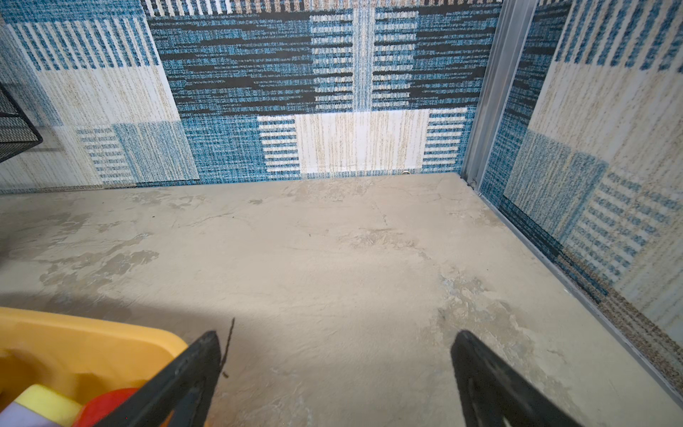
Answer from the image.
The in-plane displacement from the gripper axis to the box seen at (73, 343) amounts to 17.8 cm to the left and 5.8 cm down.
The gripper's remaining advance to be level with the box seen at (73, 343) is 4.3 cm.
